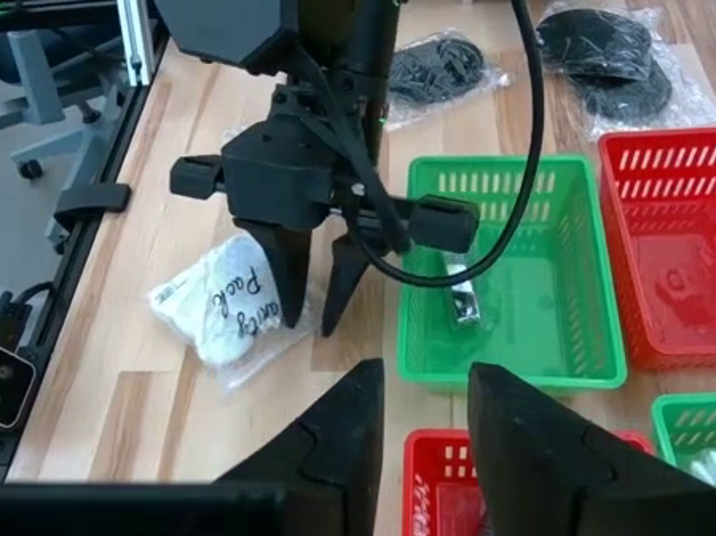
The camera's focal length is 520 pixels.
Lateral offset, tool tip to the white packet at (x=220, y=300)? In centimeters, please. left 11.2 cm
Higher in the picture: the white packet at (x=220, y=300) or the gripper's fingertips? the white packet at (x=220, y=300)
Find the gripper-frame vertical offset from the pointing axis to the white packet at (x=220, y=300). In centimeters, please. down 6.9 cm
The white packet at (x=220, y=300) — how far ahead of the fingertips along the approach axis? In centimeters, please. about 21.6 cm
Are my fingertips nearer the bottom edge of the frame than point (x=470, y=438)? no
